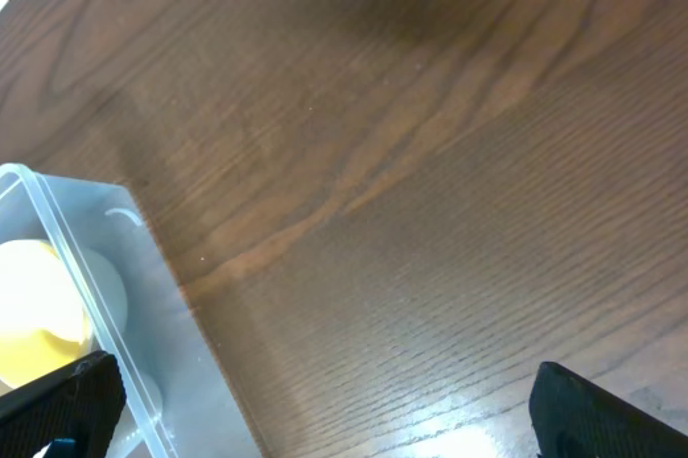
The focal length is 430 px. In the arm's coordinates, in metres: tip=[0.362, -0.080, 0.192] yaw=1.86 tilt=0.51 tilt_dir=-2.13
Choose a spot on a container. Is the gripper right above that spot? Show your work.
Container: pixel (182, 421)
Where the gripper would land: (426, 274)
Error right in the picture ~ -0.200 m
Error up in the picture ~ -0.139 m
Picture right, in the arm's axes = (cos(yaw), sin(yaw)) = (cos(1.86), sin(1.86)) = (-0.285, 0.958)
Picture up, in the arm's axes = (-sin(yaw), cos(yaw)) = (-0.958, -0.285)
Move = error right * picture right + error up * picture up = -0.200 * (-0.285, 0.958) + (-0.139) * (-0.958, -0.285) = (0.190, -0.152) m
Goal = tip + move = (0.362, -0.080) + (0.190, -0.152) = (0.552, -0.232) m
Length of the move = sqrt(0.190**2 + (-0.152)**2) = 0.243 m
Lined up (within 0.02 m)? 0.243 >= 0.02, so no
